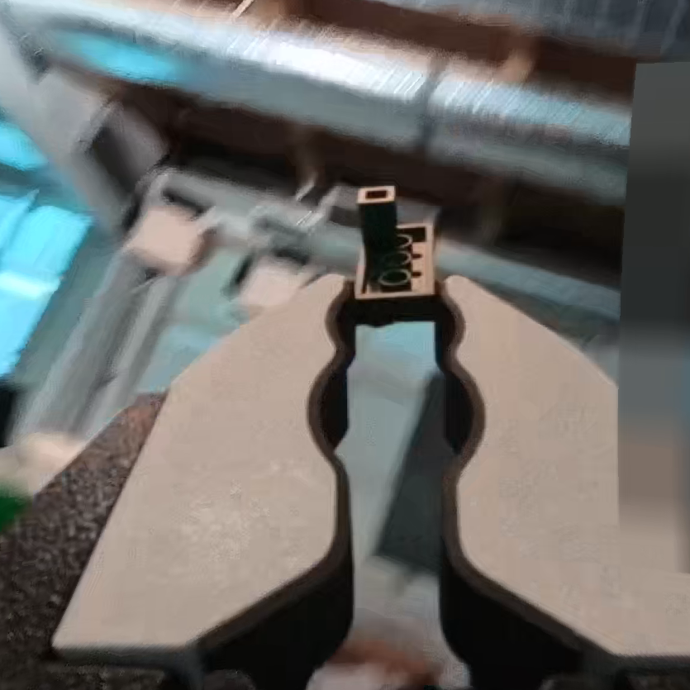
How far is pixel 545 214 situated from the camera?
4121mm

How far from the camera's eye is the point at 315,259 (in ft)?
14.680

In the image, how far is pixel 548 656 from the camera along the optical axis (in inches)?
2.60

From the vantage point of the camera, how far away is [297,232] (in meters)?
4.291

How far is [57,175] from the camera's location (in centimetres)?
406.1

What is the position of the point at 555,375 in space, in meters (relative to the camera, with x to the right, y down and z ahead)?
(0.032, 0.004, 0.097)

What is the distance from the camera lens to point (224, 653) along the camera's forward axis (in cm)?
6.5

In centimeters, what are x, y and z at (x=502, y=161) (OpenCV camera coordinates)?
(72.8, -83.3, 293.4)

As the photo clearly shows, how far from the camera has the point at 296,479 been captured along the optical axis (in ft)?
0.270

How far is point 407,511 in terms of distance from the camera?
2.973 m

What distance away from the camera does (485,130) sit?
2.816 m

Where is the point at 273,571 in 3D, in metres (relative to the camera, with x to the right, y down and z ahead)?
(-0.007, 0.024, 0.071)
